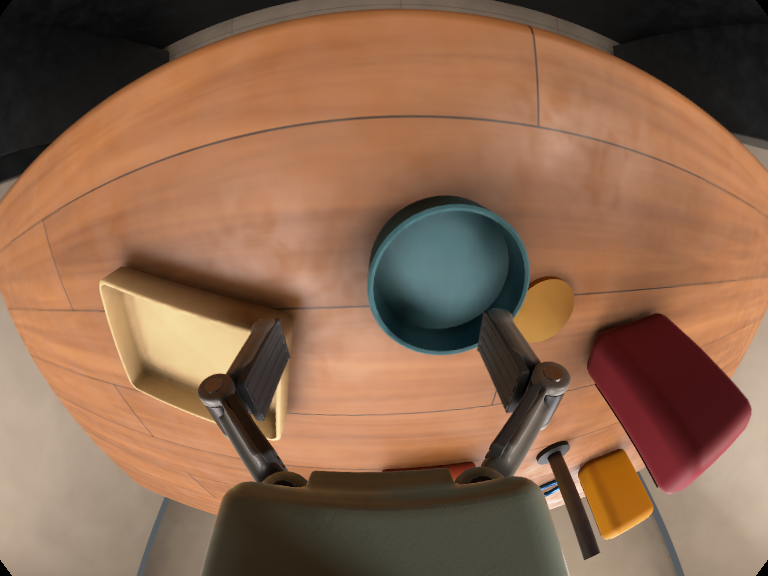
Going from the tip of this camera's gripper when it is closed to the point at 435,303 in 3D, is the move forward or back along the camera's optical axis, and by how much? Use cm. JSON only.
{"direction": "forward", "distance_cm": 3.8}

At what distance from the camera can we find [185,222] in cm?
14.8

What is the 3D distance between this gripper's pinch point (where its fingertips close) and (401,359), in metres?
0.070

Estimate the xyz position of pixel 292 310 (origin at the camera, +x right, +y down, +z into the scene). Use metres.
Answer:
(-0.060, 0.015, 0.178)

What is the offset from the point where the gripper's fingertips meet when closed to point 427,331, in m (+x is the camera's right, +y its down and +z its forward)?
(0.029, 0.005, 0.044)

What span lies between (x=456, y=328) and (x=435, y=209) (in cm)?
8.6

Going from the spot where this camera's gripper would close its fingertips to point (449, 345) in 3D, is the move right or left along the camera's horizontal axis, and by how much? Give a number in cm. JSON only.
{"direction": "right", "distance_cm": 4.0}

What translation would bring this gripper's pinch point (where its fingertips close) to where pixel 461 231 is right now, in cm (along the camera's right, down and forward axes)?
(4.4, -5.4, 1.7)

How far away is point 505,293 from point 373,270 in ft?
0.278

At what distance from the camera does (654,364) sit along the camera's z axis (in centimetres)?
13.4

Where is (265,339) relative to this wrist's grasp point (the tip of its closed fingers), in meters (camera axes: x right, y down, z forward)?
(-0.050, 0.000, -0.021)

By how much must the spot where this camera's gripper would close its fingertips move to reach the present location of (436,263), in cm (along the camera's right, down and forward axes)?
(3.1, -3.7, 2.6)

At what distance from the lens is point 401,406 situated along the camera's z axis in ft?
0.729

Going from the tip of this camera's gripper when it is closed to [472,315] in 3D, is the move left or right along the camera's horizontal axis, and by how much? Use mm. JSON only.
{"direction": "right", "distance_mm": 58}

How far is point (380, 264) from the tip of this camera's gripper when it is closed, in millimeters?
44

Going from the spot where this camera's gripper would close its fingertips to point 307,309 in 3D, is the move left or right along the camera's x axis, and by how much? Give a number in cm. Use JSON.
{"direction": "left", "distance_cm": 4.8}

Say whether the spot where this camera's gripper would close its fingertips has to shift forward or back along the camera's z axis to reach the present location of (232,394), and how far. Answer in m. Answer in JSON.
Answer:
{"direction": "back", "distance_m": 0.050}

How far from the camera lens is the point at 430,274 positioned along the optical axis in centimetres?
16.4

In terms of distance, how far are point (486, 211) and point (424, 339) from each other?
0.085m

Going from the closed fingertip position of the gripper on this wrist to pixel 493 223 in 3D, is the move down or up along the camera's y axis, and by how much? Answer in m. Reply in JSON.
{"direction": "up", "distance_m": 0.059}
